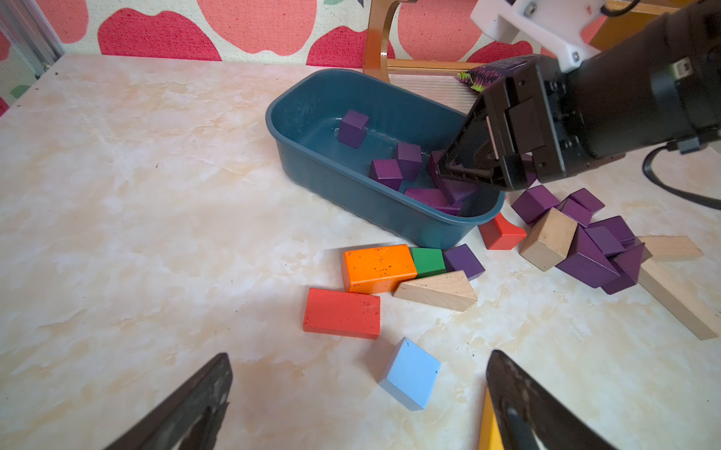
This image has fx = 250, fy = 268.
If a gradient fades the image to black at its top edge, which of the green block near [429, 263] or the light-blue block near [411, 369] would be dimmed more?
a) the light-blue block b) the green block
b
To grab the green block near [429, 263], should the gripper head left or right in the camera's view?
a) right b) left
a
